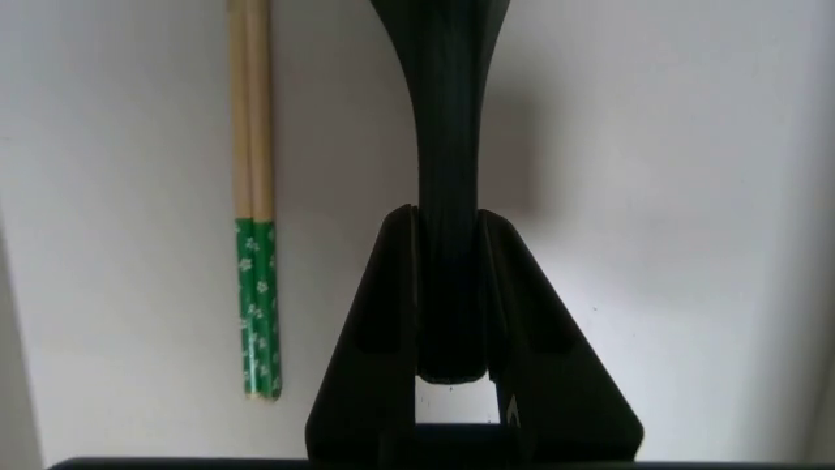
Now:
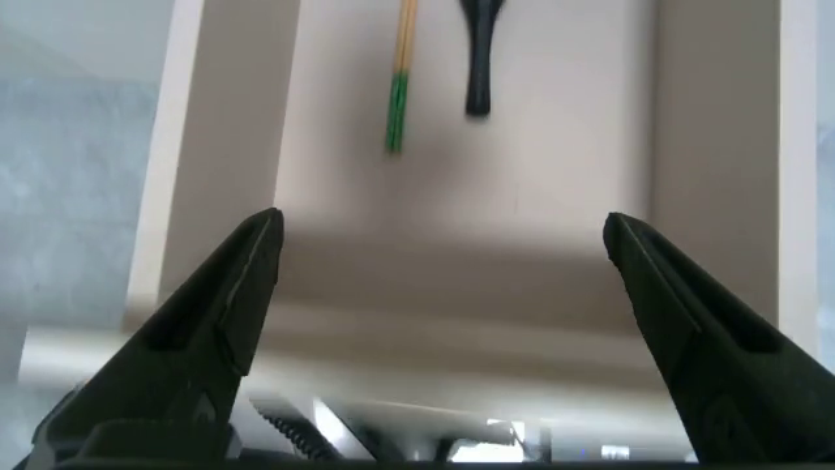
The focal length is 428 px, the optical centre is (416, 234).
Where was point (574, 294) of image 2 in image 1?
out of view
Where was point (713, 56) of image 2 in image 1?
out of view
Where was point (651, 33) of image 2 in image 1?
out of view
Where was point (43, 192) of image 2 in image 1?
out of view
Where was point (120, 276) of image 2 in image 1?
out of view
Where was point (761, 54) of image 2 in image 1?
out of view
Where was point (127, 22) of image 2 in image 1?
out of view
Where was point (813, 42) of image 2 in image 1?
out of view
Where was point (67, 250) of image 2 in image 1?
out of view
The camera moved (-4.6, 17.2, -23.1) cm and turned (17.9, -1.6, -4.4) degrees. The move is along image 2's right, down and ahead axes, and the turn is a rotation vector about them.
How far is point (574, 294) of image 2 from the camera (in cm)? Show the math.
Same point in image 1: out of view, so can't triangulate
Estimated depth: about 35.0 cm
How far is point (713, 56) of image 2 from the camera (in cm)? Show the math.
Same point in image 1: out of view, so can't triangulate
Estimated depth: about 26.5 cm
